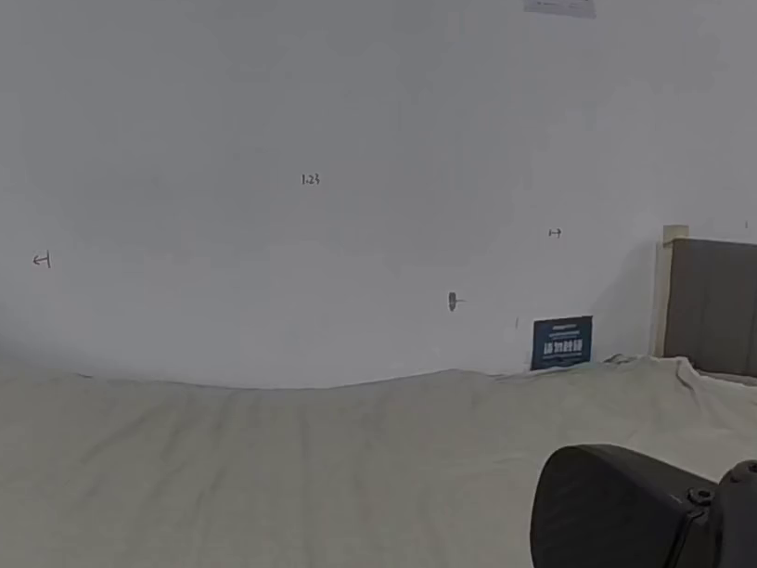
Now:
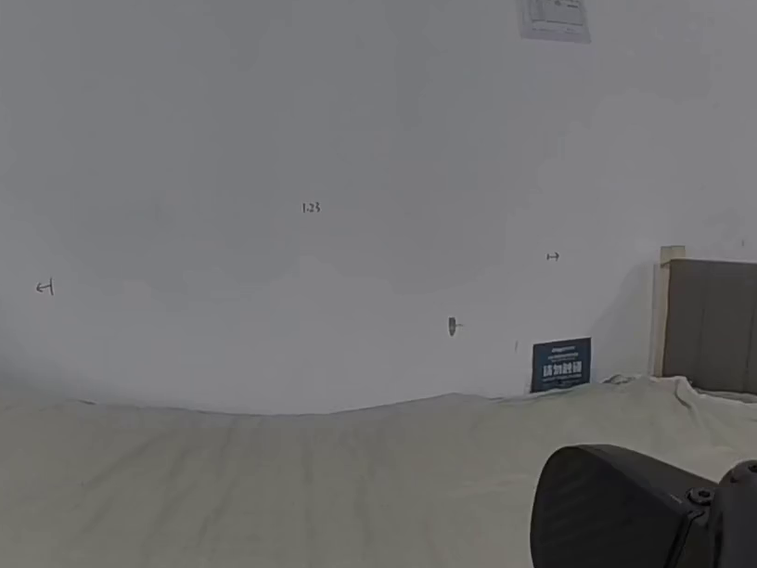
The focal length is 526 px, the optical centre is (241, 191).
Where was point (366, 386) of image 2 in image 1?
[365, 361]
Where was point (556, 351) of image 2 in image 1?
[557, 328]
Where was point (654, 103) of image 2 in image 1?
[659, 81]
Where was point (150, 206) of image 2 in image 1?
[148, 178]
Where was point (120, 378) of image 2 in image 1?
[117, 351]
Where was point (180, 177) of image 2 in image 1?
[178, 148]
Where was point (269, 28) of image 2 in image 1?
out of view
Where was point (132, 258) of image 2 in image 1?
[129, 230]
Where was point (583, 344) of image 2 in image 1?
[585, 322]
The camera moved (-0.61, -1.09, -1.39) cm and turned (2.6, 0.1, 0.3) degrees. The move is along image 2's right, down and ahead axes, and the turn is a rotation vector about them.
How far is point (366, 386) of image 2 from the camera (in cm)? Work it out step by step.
Same point in image 1: (365, 361)
Lens distortion: too large to triangulate
Depth ~ 114.3 cm
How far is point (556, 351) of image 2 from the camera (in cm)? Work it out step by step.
Same point in image 1: (557, 328)
Lens distortion: too large to triangulate
Depth ~ 111.6 cm
